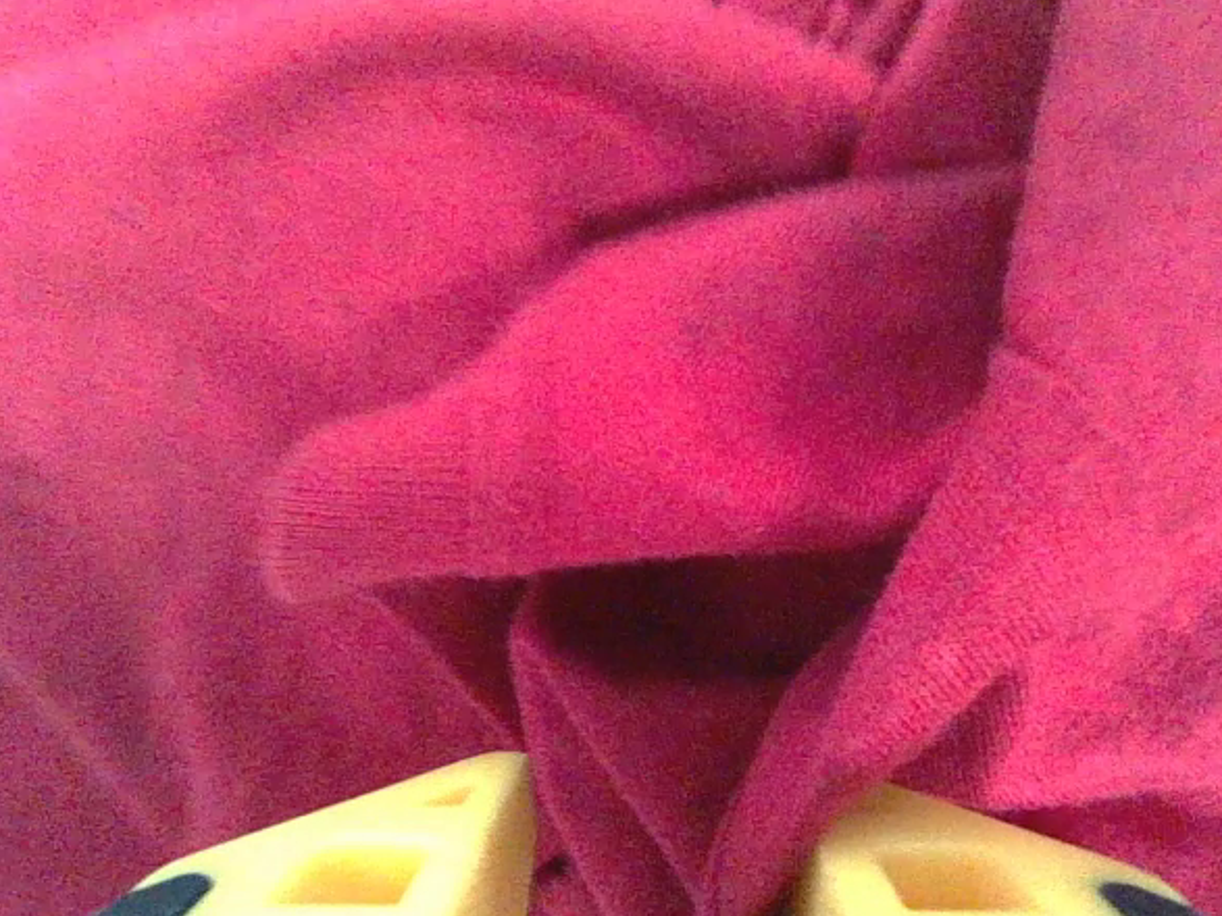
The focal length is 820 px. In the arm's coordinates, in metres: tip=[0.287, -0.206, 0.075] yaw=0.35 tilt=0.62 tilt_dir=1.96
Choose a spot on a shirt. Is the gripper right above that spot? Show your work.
Shirt: pixel (683, 388)
Going straight down, the gripper lands at: (656, 788)
Gap right in the picture: about 0.003 m
Gap up in the picture: about 0.046 m
Picture right, in the arm's axes = (cos(yaw), sin(yaw)) = (cos(0.35), sin(0.35)) = (0.939, 0.343)
Picture up, in the arm's axes = (-sin(yaw), cos(yaw)) = (-0.343, 0.939)
Move = gap right * picture right + gap up * picture up = 0.003 * (0.939, 0.343) + 0.046 * (-0.343, 0.939) = (-0.013, 0.044) m
Target = tip + move = (0.287, -0.206) + (-0.013, 0.044) = (0.274, -0.162) m
Distance to move = sqrt((-0.013)^2 + 0.044^2) = 0.046 m
Lined up (within 0.02 m)? 0.046 >= 0.02, so no
